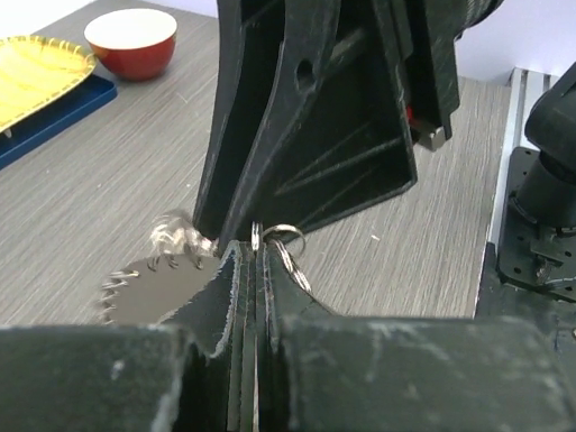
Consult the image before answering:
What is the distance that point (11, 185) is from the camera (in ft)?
1.42

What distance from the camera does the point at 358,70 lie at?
141 millimetres

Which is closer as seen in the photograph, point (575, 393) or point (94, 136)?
point (575, 393)

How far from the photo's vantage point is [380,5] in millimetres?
118

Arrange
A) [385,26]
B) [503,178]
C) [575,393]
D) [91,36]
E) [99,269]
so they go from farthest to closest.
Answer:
1. [91,36]
2. [503,178]
3. [99,269]
4. [575,393]
5. [385,26]

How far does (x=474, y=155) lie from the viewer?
1.672 feet

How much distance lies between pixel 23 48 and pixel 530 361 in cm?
69.1

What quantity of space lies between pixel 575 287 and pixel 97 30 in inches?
23.74

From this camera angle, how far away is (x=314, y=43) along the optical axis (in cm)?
11.9

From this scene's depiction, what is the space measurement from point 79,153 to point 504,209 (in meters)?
0.45

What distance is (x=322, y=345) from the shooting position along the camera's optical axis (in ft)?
0.11

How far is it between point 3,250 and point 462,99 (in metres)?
0.56

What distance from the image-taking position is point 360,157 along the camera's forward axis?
0.16 meters

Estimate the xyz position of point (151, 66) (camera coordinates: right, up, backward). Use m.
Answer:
(-0.175, 0.191, -0.549)

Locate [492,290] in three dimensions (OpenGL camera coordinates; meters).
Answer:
(0.173, -0.063, -0.383)

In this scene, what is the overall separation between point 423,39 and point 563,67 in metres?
0.62

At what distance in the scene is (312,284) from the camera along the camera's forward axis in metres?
0.38

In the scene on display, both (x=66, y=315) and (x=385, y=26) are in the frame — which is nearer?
(x=385, y=26)

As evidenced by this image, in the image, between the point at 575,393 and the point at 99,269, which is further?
the point at 99,269

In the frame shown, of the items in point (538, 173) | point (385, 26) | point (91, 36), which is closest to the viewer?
point (385, 26)

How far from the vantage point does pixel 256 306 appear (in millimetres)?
92

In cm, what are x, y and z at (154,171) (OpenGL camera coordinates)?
(-14.2, 4.8, -45.9)

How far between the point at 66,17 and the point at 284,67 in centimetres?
74.7
